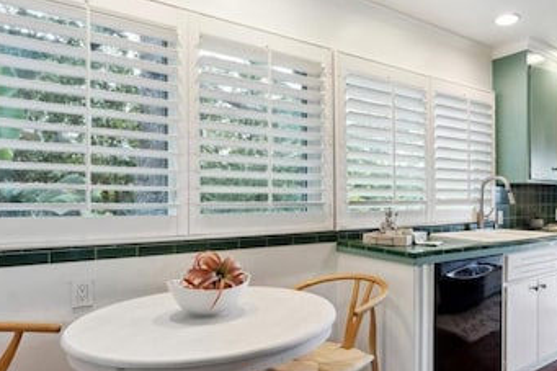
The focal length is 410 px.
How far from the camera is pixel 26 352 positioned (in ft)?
6.15

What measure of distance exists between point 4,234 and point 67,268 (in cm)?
25

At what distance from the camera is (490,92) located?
10.6ft

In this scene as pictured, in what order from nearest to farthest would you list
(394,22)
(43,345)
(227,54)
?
(43,345)
(227,54)
(394,22)

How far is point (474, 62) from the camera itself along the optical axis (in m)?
3.23

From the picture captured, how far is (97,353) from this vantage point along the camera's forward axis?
4.16ft

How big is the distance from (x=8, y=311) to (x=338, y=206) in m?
1.59

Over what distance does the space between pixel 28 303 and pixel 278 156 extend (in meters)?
1.26

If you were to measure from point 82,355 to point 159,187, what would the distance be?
3.07 feet

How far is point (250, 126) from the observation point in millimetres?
2317

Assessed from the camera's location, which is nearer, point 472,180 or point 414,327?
point 414,327

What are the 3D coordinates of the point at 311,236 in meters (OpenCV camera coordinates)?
(0.22, 0.30, 2.45)

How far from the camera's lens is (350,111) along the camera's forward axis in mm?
2598

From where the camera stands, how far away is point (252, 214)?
91.3 inches

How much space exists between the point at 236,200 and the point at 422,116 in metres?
1.51

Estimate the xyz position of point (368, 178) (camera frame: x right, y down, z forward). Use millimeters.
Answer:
(610, -43, 2651)

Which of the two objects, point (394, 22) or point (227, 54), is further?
point (394, 22)

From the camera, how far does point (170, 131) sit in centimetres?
214

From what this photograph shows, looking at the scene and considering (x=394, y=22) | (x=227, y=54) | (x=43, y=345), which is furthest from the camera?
(x=394, y=22)

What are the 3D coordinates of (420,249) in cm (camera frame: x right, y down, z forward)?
(78, 34, 211)

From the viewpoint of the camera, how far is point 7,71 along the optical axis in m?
1.91

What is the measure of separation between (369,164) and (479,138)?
1192mm

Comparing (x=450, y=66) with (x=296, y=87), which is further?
(x=450, y=66)
